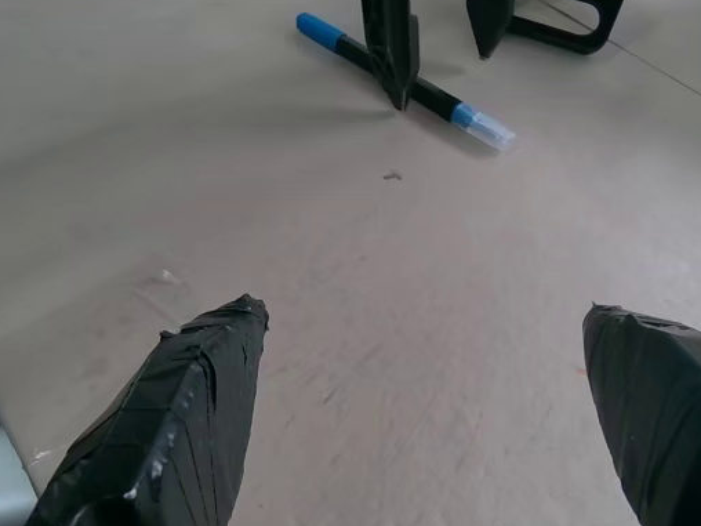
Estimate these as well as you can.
less depth (pixel <403, 398> vs pixel <204, 493>): pixel <204, 493>
pixel <629, 483> camera depth: 0.08 metres
viewer distance to pixel <667, 113>: 0.31 metres
distance between pixel <204, 493> and pixel <629, 483>: 0.06 metres
distance from camera to pixel <348, 334>: 0.20 metres
pixel <621, 144> distance from lens: 0.29 metres
